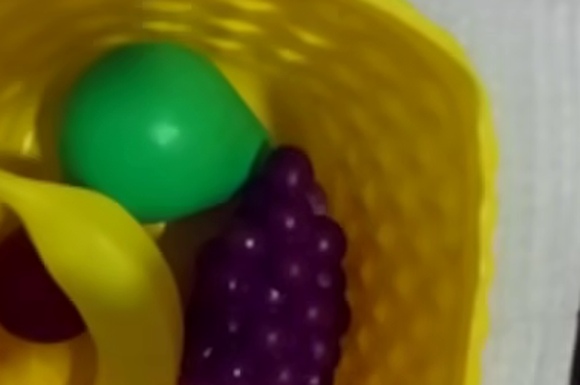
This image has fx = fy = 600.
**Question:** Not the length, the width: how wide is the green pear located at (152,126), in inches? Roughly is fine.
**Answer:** 3 in

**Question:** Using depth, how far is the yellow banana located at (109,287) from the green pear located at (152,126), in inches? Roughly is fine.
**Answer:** 2 in

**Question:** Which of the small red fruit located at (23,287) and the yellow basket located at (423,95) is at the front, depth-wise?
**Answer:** the yellow basket

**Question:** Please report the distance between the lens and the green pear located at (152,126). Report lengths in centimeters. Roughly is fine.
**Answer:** 19 cm

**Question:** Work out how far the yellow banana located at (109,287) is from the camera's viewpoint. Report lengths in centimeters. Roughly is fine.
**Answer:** 20 cm

